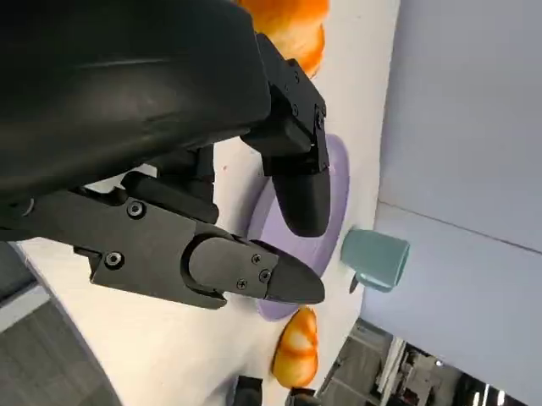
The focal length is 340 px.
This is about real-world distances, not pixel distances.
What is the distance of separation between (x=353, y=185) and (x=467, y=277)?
1.058 ft

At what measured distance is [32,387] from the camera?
0.95 m

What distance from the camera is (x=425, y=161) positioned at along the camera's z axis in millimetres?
581

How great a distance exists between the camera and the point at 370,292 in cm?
85.0

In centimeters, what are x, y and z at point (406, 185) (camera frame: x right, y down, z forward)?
(24.7, -3.6, 63.1)

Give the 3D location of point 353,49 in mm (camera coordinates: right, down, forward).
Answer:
(89, -179, 381)

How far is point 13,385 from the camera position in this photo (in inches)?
35.40

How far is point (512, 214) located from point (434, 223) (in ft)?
0.43

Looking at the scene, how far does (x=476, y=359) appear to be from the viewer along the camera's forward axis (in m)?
0.73

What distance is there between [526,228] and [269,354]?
448 mm

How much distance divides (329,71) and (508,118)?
0.30 metres

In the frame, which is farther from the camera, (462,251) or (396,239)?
(462,251)

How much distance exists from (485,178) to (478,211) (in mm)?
66

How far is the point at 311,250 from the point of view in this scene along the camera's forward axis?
425 mm

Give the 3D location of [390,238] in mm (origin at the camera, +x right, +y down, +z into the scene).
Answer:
(189, 57, 547)

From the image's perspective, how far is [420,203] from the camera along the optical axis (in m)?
0.63

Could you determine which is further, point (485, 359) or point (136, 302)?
point (485, 359)

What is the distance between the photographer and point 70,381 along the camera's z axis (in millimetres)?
1050

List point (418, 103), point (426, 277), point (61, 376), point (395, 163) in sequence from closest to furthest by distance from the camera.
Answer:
point (418, 103) < point (395, 163) < point (426, 277) < point (61, 376)

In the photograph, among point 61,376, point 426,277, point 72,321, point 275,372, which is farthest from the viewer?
point 61,376

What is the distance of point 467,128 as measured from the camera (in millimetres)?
511

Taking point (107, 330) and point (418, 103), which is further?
point (418, 103)

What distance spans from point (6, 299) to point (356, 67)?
1.00 m
